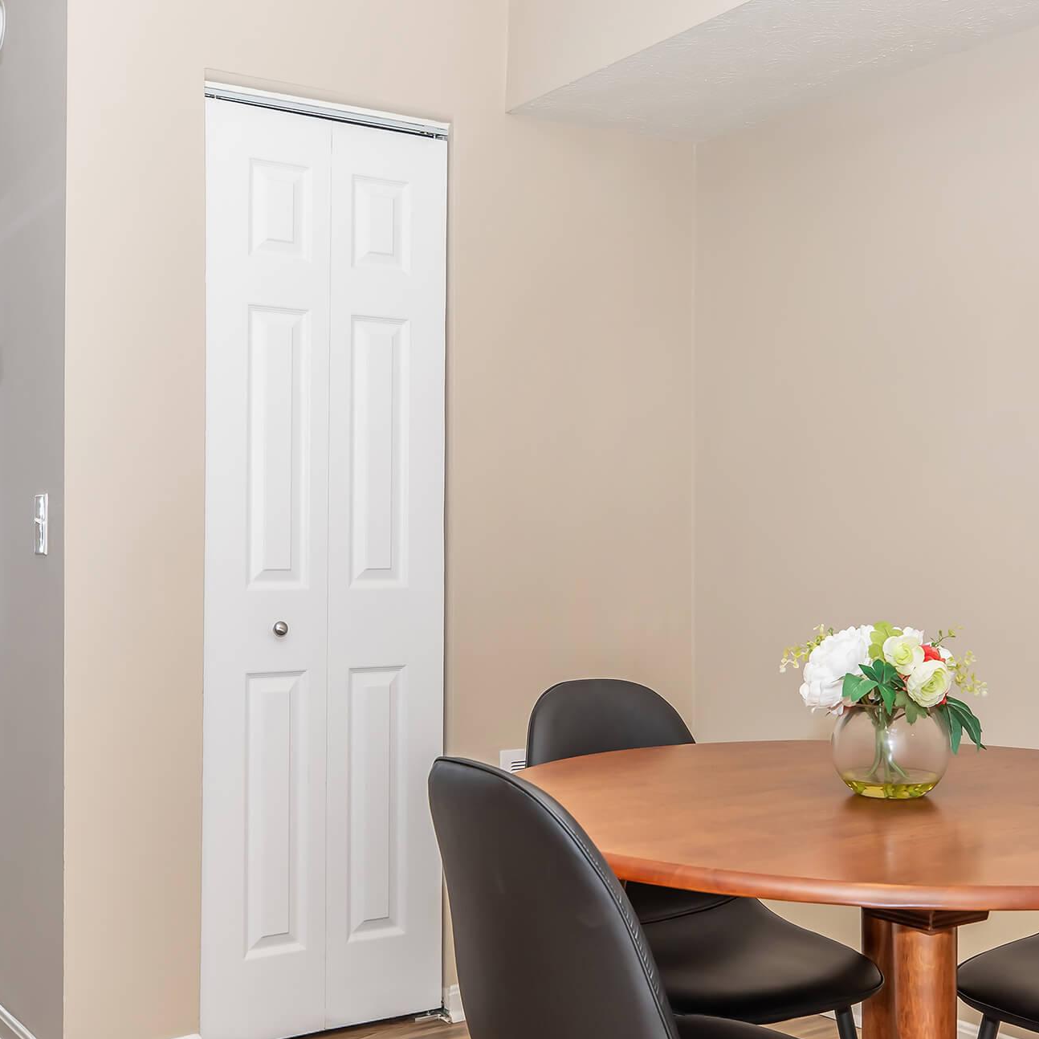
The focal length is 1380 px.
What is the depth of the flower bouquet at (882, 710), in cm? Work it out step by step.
Edge pixels: (799, 692), (984, 692)
Real span ≈ 25.4 cm
Span in pixels = 984 - 799 = 185 px
Distance from the camera = focal length × real span / span in pixels = 1380 × 25.4 / 185 = 189.5 cm
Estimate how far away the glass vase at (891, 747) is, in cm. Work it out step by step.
Edge pixels: (833, 752), (951, 752)
Real span ≈ 16.2 cm
Span in pixels = 951 - 833 = 118 px
Distance from the camera = focal length × real span / span in pixels = 1380 × 16.2 / 118 = 189.5 cm
